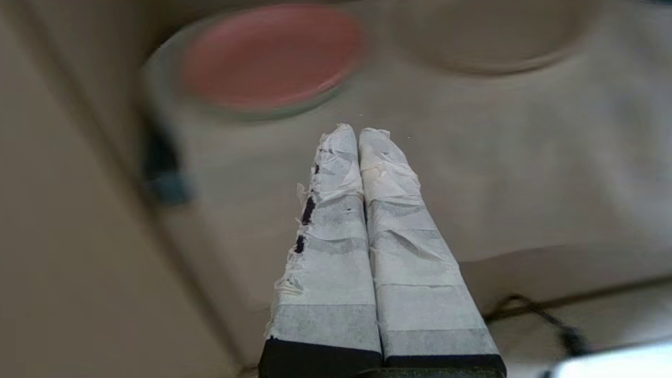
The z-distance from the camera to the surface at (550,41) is 481 mm.
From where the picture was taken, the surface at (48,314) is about 499 mm away.
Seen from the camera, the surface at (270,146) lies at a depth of 438 mm.
